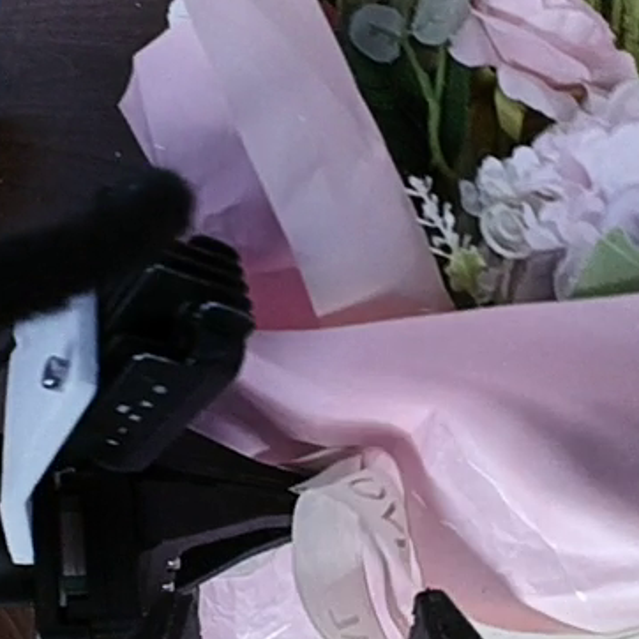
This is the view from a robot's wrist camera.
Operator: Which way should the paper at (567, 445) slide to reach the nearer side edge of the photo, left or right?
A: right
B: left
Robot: A: right
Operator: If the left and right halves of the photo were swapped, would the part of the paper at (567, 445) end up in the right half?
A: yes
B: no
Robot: B: no
